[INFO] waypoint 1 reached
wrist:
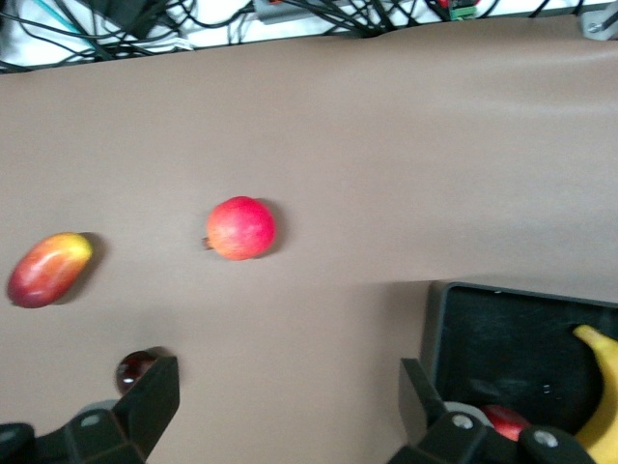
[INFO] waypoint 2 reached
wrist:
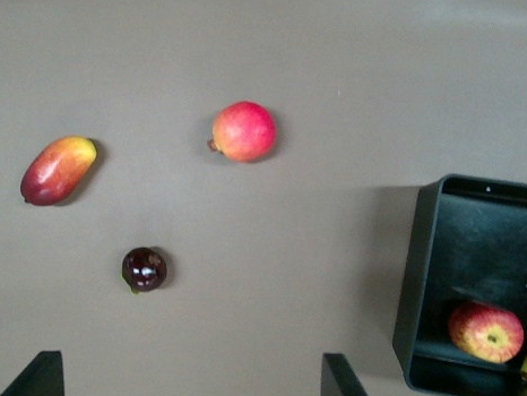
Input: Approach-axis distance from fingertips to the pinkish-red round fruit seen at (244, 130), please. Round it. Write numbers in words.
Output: Thirty-eight centimetres.
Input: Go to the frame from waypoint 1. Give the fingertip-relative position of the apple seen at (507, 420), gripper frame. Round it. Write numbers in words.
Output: Right: twenty-two centimetres, then down: sixteen centimetres, then forward: twenty-two centimetres.
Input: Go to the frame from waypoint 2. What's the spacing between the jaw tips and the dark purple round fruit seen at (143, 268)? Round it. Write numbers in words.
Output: Forty-two centimetres.
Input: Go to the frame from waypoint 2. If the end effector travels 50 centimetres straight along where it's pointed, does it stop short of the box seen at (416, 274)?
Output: No.
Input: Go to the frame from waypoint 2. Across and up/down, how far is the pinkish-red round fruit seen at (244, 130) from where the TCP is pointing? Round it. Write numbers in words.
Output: Right: four centimetres, then up: twelve centimetres.
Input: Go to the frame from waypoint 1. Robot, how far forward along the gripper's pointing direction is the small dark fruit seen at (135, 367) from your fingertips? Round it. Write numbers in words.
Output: Twenty-eight centimetres.
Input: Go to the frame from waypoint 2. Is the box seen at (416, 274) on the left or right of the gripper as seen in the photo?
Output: Right.
